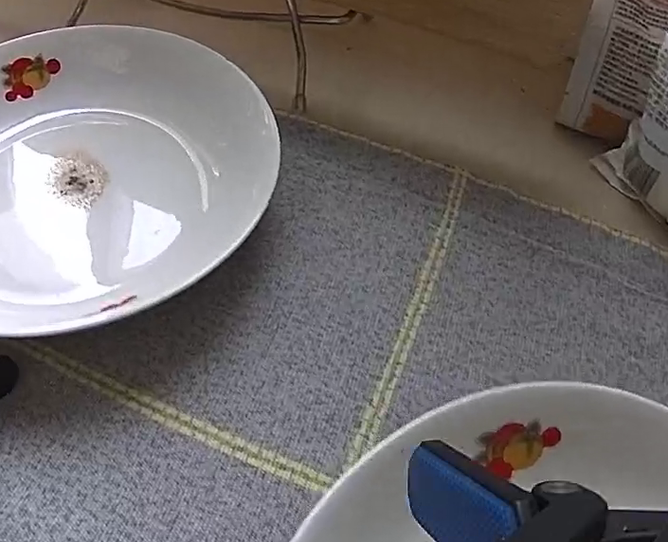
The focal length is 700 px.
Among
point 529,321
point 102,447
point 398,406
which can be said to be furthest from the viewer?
point 529,321

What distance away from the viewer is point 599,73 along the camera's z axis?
1.068 ft

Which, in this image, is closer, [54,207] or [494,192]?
[54,207]

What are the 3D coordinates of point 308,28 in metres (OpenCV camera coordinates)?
(-0.011, -0.137, 0.387)

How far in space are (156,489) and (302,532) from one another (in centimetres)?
6.5

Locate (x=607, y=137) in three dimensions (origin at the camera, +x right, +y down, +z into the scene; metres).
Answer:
(0.144, -0.067, 0.342)

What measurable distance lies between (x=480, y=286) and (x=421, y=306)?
1.12 inches

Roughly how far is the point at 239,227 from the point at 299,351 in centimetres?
5.0

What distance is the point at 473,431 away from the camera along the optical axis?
0.21 m

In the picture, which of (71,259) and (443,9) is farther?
(443,9)

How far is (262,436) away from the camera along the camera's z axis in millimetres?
235

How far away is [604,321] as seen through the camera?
28.0cm

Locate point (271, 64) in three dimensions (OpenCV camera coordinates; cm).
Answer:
(-3.0, -10.8, 36.2)

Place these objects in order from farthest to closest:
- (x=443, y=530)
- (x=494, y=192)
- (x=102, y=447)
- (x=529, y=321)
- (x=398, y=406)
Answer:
(x=494, y=192) > (x=529, y=321) > (x=398, y=406) > (x=102, y=447) > (x=443, y=530)

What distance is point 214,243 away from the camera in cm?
25.0

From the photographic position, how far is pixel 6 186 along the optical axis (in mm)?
287

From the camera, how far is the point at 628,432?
21.4 centimetres

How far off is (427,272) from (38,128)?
19.1 centimetres

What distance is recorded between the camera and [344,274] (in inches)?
11.09

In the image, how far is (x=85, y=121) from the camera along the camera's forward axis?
12.32 inches

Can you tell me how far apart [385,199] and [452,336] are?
72mm

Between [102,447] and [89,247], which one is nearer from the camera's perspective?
[102,447]

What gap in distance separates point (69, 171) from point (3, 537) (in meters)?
0.16
